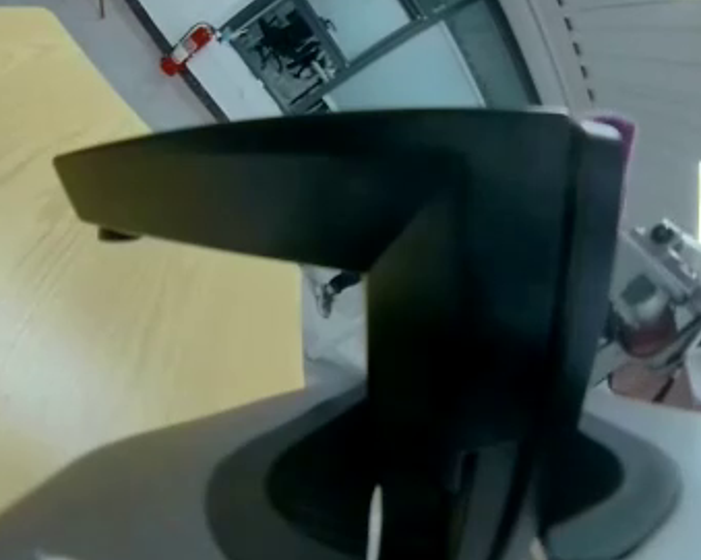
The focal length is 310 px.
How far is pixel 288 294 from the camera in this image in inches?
19.92

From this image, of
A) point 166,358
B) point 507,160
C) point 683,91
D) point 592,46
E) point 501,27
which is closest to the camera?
point 507,160

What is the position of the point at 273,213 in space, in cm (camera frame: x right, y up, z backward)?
(-1.9, 1.6, -7.5)

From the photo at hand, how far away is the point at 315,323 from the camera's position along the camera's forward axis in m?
1.84

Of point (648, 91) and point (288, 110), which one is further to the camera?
point (288, 110)

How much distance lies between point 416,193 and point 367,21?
2749mm

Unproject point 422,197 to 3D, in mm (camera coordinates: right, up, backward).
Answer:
(15, 18, -65)

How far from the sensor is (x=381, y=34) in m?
2.02

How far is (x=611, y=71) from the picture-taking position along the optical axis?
146.1cm

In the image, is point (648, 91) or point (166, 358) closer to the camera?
point (166, 358)

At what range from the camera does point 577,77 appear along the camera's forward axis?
1.83 metres

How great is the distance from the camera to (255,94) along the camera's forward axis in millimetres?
2110

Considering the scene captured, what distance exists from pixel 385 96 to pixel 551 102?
1.56 meters

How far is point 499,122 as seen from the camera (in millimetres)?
57

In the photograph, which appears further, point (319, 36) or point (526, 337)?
point (319, 36)

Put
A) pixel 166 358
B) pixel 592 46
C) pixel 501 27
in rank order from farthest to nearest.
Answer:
1. pixel 501 27
2. pixel 592 46
3. pixel 166 358

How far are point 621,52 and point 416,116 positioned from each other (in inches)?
102.87

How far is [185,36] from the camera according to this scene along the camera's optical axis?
1.62 meters

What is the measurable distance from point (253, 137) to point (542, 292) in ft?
0.26

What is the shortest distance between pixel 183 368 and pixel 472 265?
315mm

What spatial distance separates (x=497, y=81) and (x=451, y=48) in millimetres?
543

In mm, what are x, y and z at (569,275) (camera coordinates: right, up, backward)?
(49, 0, -59)

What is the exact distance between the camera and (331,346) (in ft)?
5.29
